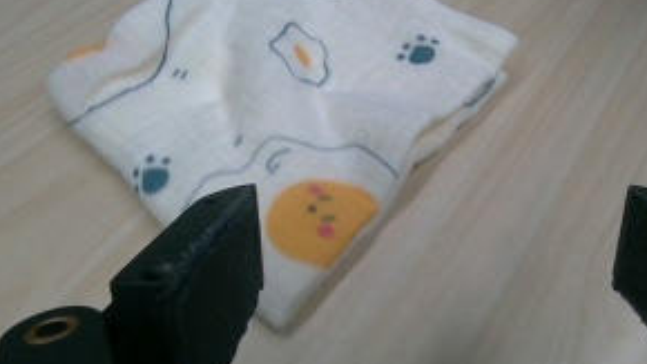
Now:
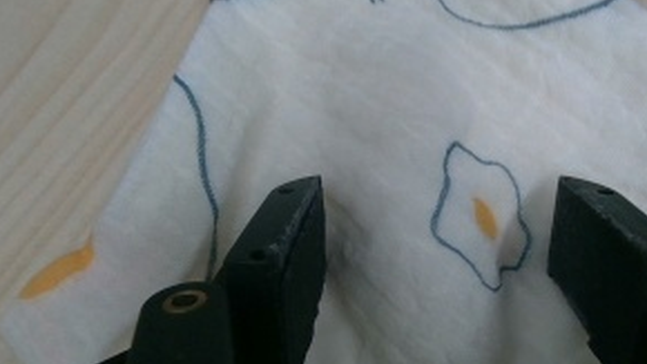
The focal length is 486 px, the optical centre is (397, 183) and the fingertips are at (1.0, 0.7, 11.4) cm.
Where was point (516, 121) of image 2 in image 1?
[332, 25]
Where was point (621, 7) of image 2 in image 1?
out of view
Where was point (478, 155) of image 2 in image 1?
[307, 33]
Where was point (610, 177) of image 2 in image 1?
[372, 47]
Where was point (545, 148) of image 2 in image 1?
[344, 35]
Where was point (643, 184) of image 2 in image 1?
[388, 50]
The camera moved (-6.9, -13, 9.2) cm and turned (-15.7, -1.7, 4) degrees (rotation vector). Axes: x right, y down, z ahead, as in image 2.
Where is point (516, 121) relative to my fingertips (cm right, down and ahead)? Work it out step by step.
Match in image 1: (332, 25)
Lens distortion: small
Without the rotation = (332, 25) rotated by (15.7, 1.7, -4) degrees = (321, -135)
Parallax in y = -135 - 121 = -256 px
Pixels from centre = -135 - 183 = -318 px
Depth = (focal length · move down - pixels from centre · move ahead) / parallax = (486 · (-13) - (-318) · 9.2) / (-256) = (-6318 - (-2925.6)) / (-256) = -3392.4 / (-256) = 13.3 cm
Right of the camera = (x - centre x) · depth / focal length = (516 - 397) · 13.3 / 486 = 3.3 cm
Down from the camera = (y - centre y) · depth / focal length = (121 - 183) · 13.3 / 486 = -1.7 cm
From the fingertips = (right, down, depth) - fingertips = (3.3, -1.7, 13.3) - (1.0, 0.7, 11.4) = (2.3, -2.4, 1.9) cm
Would the fingertips close on that exact spot? no
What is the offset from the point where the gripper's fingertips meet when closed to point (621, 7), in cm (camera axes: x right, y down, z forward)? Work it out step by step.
Match in image 1: out of view, so can't triangulate
Estimated depth ≈ 13.7 cm
Right of the camera = (x - centre x) · depth / focal length = (621 - 397) · 13.7 / 486 = 6.3 cm
Down from the camera = (y - centre y) · depth / focal length = (7 - 183) · 13.7 / 486 = -5.0 cm
From the fingertips = (right, down, depth) - fingertips = (6.3, -5.0, 13.7) - (1.0, 0.7, 11.4) = (5.3, -5.7, 2.3) cm
Would the fingertips close on that exact spot? no
